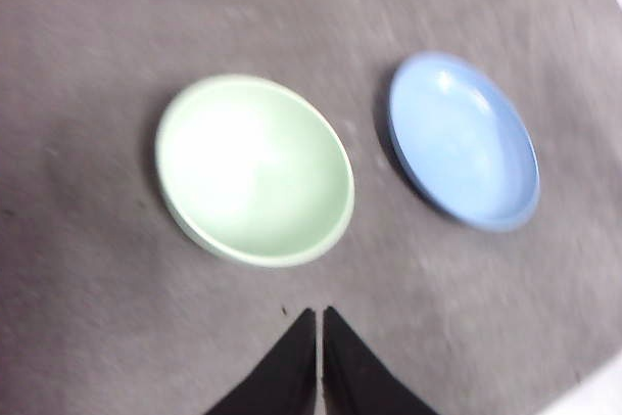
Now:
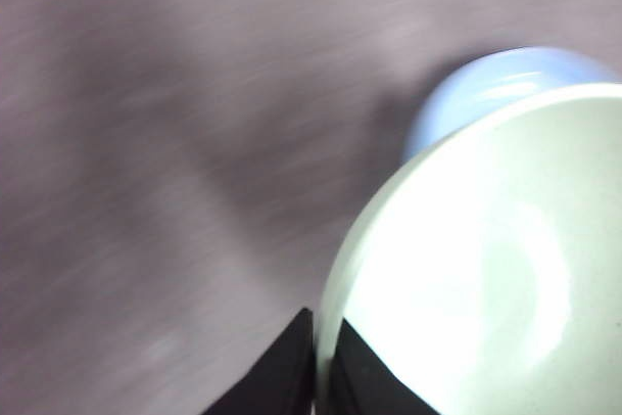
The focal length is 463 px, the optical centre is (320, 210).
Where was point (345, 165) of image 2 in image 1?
[350, 88]
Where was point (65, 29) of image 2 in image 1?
out of view
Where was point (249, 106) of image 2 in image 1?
[297, 35]
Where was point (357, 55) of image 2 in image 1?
[362, 33]
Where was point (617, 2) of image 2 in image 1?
[513, 62]
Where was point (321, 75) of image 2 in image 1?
[340, 35]
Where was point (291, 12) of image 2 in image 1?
out of view
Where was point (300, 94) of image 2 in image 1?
[327, 41]
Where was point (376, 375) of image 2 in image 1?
on the gripper
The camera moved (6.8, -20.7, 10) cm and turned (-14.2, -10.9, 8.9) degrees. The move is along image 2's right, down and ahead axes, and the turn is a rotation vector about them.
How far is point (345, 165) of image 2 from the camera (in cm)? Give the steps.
Match in image 1: (350, 88)
Lens distortion: small
With the camera's turn undone = (350, 88) rotated by (14.2, 10.9, -8.9) degrees = (417, -63)
Disparity in y = -63 - 165 = -228 px
Pixels from centre = -63 - 210 = -273 px
Depth = (focal length × move down - pixels from centre × move ahead) / disparity = (463 × (-20.7) - (-273) × 10) / (-228) = (-9584.1 - (-2730)) / (-228) = -6854.1 / (-228) = 30.1 cm
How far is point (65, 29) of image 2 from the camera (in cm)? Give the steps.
Match in image 1: out of view, so can't triangulate
Depth by eye ≈ 26.7 cm
